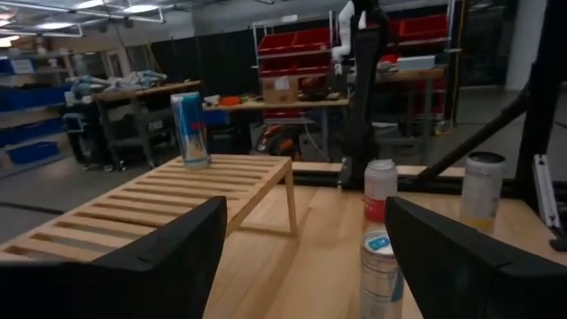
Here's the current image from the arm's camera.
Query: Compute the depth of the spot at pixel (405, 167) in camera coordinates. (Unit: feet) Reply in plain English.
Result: The camera sees the spot at pixel (405, 167) at a depth of 2.9 ft.
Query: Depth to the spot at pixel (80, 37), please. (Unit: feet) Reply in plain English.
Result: From the viewpoint of this photo, the spot at pixel (80, 37) is 15.0 ft away.
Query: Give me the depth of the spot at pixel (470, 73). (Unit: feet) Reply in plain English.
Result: Looking through the camera, the spot at pixel (470, 73) is about 14.7 ft away.
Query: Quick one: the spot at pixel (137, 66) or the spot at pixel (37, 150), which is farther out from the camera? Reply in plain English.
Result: Comparing how far the spot at pixel (37, 150) and the spot at pixel (137, 66) are from the camera, the farther is the spot at pixel (137, 66).
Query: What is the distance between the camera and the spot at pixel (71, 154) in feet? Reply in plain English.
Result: Seen from the camera, the spot at pixel (71, 154) lies at a depth of 13.8 ft.
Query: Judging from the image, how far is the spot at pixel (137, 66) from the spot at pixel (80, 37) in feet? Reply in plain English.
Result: Straight-line distance, the spot at pixel (137, 66) to the spot at pixel (80, 37): 3.6 ft.
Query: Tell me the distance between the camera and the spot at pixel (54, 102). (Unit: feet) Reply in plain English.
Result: The depth at the spot at pixel (54, 102) is 13.0 ft.
